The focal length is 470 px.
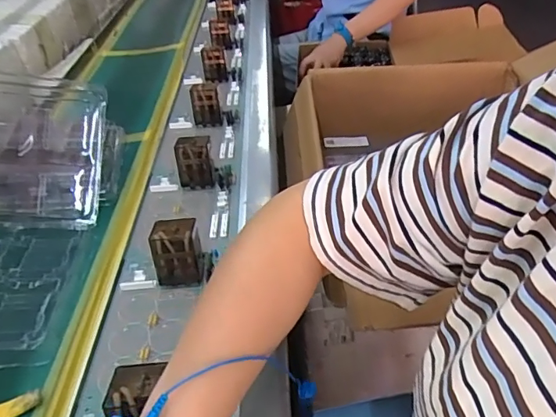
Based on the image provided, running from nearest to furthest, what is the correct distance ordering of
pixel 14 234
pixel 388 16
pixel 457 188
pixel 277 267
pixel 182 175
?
pixel 457 188, pixel 277 267, pixel 14 234, pixel 182 175, pixel 388 16

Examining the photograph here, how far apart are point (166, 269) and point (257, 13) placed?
1084mm

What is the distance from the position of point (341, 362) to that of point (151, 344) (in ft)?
1.75

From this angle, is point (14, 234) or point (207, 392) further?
point (14, 234)

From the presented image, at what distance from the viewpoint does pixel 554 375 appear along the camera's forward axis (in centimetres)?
21.3

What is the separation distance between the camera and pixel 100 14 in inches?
54.36

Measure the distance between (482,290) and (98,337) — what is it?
0.35 metres

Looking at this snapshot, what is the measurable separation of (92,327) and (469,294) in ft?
1.14

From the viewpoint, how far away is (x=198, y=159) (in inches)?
23.90

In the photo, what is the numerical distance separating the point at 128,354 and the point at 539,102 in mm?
389

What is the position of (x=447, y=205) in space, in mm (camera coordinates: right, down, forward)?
(103, -2, 277)

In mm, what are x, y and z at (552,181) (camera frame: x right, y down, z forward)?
(135, -13, 219)

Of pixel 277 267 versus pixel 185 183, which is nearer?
pixel 277 267

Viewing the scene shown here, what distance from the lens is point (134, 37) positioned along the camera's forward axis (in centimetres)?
115.0

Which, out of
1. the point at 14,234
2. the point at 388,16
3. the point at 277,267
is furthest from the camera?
the point at 388,16

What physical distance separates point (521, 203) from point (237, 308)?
0.20m

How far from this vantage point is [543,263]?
0.22 meters

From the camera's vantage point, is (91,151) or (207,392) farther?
(91,151)

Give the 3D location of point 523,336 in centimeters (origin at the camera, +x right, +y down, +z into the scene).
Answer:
(12.2, 6.3, 22.9)

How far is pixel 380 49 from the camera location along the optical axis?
1.21 m

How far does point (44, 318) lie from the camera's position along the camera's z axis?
0.44m

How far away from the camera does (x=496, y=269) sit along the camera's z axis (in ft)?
0.84

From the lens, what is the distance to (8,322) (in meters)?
0.46
